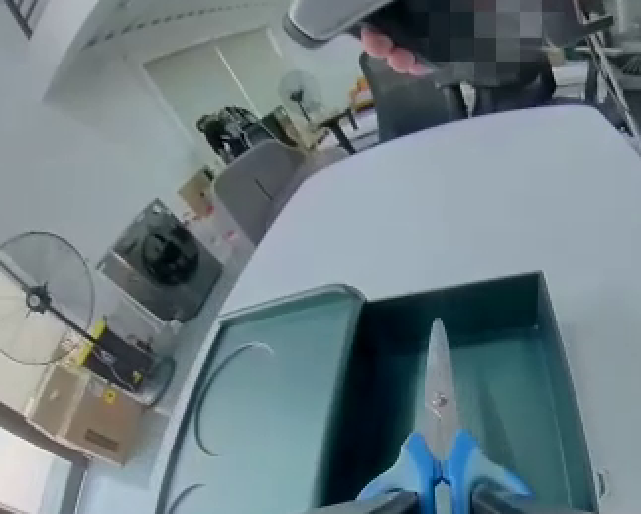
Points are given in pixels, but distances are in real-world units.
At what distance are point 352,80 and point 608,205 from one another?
558.4 centimetres

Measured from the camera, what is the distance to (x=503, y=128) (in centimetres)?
47.0

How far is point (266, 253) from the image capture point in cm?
55.4

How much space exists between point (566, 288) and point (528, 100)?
1.550 metres

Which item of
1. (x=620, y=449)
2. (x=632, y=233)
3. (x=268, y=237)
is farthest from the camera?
(x=268, y=237)

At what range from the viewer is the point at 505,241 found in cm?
26.8

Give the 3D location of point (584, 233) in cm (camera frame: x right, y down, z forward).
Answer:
(24.2, -4.0, 21.9)

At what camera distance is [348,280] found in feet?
1.182

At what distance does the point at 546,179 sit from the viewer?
307 millimetres

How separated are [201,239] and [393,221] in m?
3.231

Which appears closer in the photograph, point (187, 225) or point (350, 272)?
point (350, 272)

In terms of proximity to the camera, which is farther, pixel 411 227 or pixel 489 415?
pixel 411 227

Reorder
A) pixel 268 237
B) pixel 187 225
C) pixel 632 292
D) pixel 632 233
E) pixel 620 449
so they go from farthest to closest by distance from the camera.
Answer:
1. pixel 187 225
2. pixel 268 237
3. pixel 632 233
4. pixel 632 292
5. pixel 620 449

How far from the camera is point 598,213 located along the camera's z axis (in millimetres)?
226

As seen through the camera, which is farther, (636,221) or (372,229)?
(372,229)

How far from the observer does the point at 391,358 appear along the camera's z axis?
0.231m

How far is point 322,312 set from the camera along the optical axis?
0.219m

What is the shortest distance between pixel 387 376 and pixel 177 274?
9.448ft

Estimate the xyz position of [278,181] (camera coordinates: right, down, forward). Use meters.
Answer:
(-0.182, -0.321, 1.392)

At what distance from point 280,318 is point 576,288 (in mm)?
243

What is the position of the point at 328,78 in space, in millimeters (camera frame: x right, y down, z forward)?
(-36, -3001, 5158)

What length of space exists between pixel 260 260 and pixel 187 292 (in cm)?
251.4

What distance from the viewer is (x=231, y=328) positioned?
0.274 m
